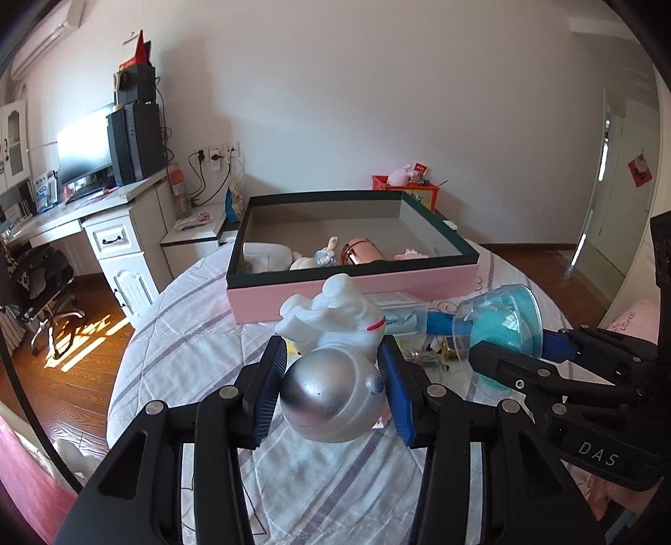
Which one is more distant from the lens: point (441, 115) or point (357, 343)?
Point (441, 115)

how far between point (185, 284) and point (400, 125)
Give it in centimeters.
139.6 cm

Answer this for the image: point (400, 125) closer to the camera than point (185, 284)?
No

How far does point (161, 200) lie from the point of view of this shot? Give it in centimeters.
100.1 cm

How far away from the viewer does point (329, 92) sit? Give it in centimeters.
109.2 cm

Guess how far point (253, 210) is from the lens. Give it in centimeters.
41.6 cm

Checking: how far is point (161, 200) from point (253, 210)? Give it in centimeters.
92.2 cm

